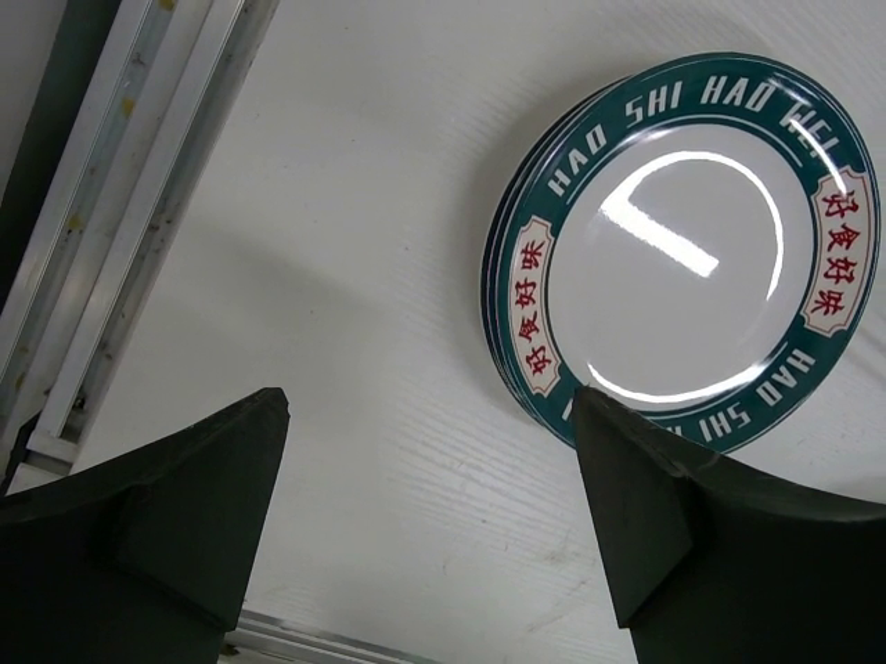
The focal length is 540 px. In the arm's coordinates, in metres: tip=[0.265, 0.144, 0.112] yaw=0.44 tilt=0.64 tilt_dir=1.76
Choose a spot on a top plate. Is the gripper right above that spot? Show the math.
Top plate: at (687, 262)
Spot straight below the gripper: (393, 316)
Gap right in the image ≈ 0.138 m
Gap up in the image ≈ 0.022 m
Image right, in the arm's axes = (cos(yaw), sin(yaw)) = (cos(0.44), sin(0.44)) = (0.905, 0.426)
Image up, in the arm's axes = (-sin(yaw), cos(yaw)) = (-0.426, 0.905)
Move = gap right × image right + gap up × image up = 0.138 × (0.905, 0.426) + 0.022 × (-0.426, 0.905) = (0.116, 0.079) m
New position = tip + move = (0.265, 0.144) + (0.116, 0.079) = (0.381, 0.223) m
Distance to move = √(0.116² + 0.079²) = 0.140 m
Lined up (within 0.02 m)? 0.140 ≥ 0.02, so no
